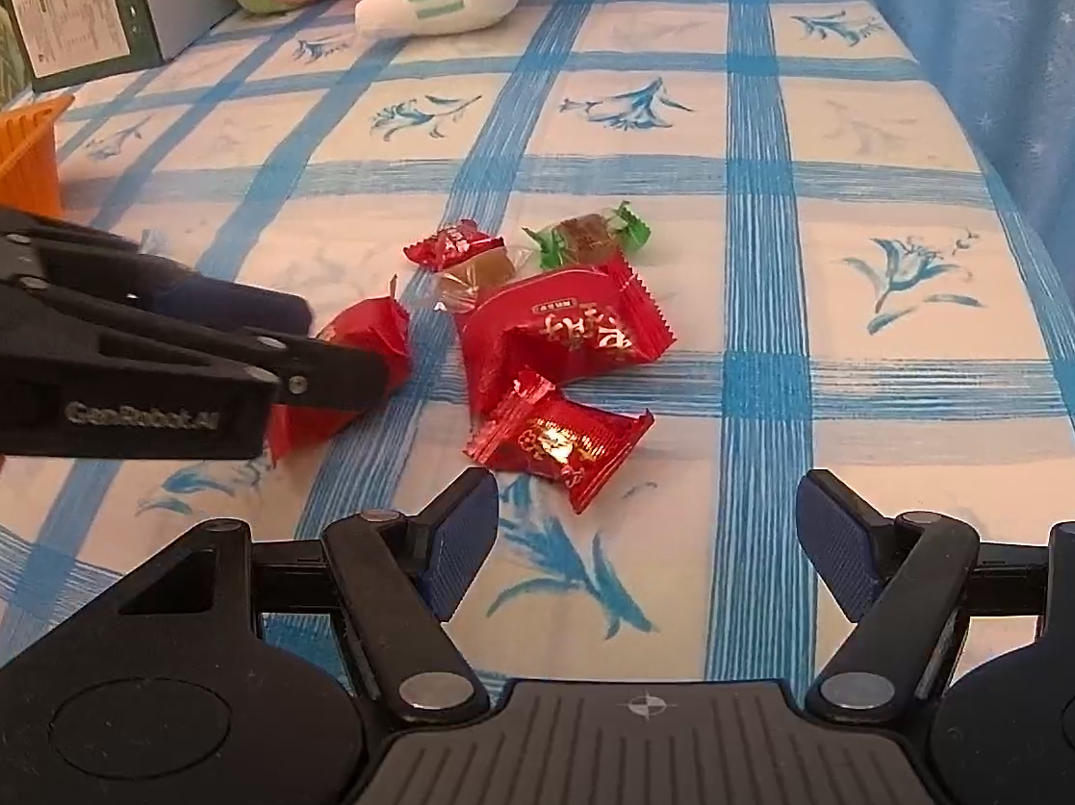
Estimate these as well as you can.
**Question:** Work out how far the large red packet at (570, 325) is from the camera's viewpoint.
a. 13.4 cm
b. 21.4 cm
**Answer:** b. 21.4 cm

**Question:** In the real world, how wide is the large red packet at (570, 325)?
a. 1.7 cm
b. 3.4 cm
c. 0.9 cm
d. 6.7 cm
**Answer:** b. 3.4 cm

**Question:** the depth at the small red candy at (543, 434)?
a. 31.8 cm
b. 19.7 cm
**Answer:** b. 19.7 cm

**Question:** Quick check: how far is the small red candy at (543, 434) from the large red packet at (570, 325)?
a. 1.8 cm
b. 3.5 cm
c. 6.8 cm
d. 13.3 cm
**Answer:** b. 3.5 cm

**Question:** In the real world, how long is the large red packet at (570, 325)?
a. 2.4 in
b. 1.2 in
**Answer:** a. 2.4 in

